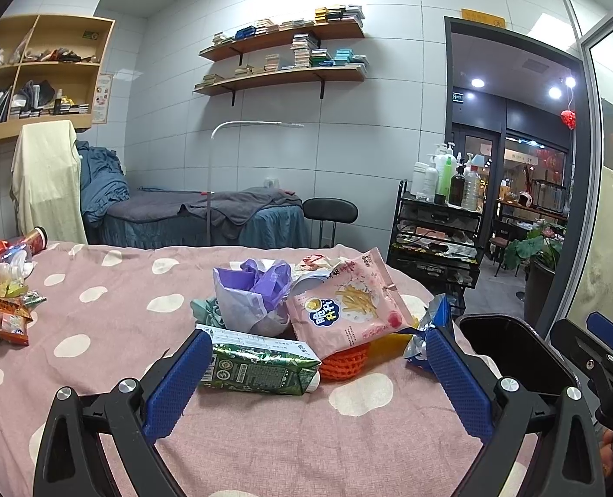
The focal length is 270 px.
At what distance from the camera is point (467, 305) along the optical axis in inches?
80.77

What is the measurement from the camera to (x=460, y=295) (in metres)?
0.899

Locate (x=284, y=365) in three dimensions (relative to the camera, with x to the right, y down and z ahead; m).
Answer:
(-0.021, 0.106, 0.223)

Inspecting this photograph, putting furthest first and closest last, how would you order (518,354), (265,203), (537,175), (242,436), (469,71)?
1. (537,175)
2. (469,71)
3. (265,203)
4. (518,354)
5. (242,436)

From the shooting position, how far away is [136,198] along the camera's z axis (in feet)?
5.395

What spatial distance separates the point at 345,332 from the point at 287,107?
1.591 meters

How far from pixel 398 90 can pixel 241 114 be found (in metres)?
1.059

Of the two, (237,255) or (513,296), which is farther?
(513,296)

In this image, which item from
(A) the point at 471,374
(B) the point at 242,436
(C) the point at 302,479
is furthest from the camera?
(B) the point at 242,436

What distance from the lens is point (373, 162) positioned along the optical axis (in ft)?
4.605

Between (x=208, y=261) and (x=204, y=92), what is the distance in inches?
66.48

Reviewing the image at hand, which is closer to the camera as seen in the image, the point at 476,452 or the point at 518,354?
the point at 476,452

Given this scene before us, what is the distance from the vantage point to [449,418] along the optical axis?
168mm

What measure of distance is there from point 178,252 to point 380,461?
605 mm

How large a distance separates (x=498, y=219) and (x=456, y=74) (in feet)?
7.752

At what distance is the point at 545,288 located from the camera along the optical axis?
1355 millimetres

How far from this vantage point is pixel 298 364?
22.7 cm

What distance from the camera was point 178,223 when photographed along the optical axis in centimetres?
111.7

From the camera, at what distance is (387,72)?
121.9 centimetres

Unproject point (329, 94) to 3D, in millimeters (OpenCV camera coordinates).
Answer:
(125, -918, 1392)

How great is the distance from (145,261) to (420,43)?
167.4cm

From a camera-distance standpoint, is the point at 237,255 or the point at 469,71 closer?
the point at 237,255

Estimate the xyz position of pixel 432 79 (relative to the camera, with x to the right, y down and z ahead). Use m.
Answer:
(0.678, -0.943, 1.130)
